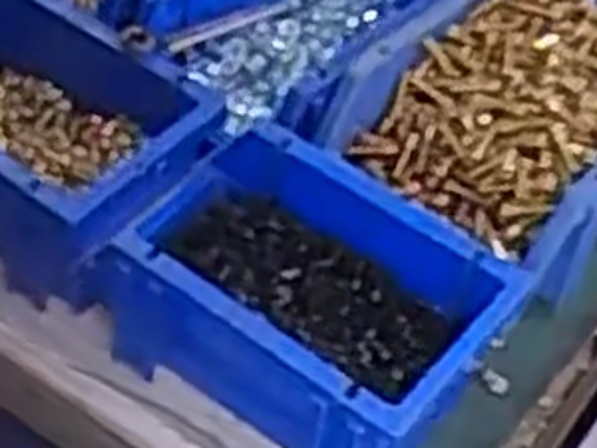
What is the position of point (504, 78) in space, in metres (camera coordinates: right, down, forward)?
(0.093, -0.066, 0.629)

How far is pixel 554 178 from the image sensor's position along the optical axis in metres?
0.59

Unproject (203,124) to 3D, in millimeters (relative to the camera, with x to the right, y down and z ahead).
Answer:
(-41, -43, 603)

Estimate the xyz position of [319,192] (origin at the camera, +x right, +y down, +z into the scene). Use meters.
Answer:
(0.009, -0.013, 0.581)

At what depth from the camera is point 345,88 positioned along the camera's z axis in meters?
0.61

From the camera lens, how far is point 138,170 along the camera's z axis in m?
0.57

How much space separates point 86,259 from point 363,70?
0.15 m

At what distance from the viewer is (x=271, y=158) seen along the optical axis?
58.8 centimetres

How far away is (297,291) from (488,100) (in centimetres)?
12.7

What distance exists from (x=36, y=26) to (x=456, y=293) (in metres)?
0.24

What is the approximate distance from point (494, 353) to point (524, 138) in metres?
0.09

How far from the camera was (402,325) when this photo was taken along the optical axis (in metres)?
0.56

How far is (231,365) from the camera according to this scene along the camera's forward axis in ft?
1.86

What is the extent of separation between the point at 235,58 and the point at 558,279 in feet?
0.63

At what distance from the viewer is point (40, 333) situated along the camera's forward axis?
0.58m

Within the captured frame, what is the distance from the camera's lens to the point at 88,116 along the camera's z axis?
2.083ft

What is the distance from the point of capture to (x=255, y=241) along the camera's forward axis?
22.97 inches

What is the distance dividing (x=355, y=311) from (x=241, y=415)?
0.06m

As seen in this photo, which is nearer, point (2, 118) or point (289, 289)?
point (289, 289)
